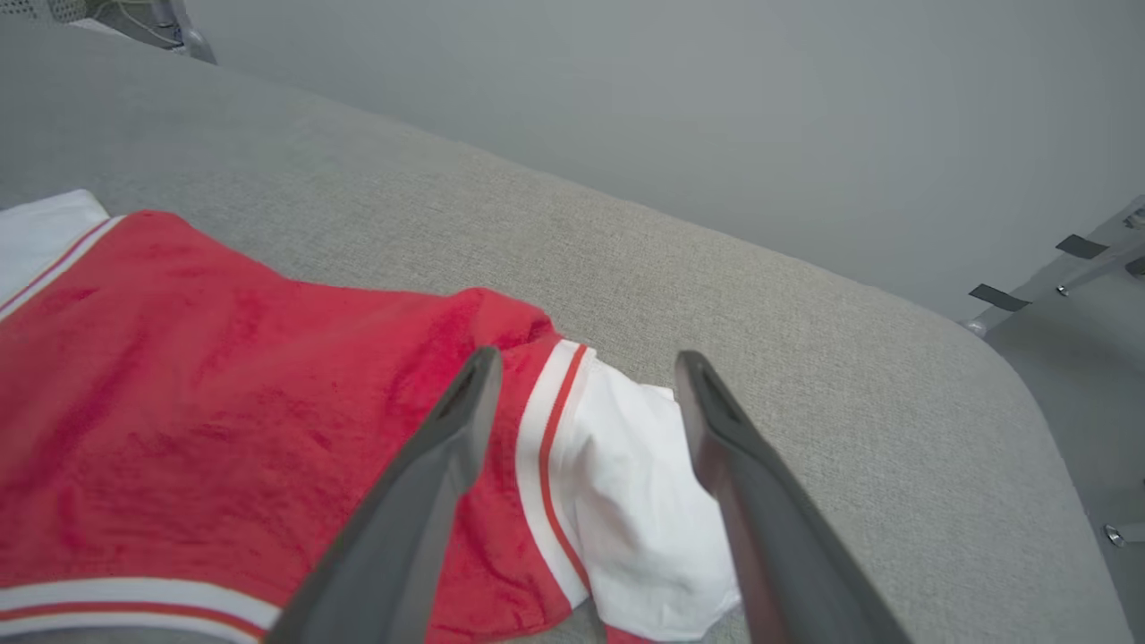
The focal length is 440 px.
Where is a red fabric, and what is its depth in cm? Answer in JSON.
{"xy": [220, 390], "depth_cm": 15.9}
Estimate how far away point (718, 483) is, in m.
0.08
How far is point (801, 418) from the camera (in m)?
0.25
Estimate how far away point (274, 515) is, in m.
0.16
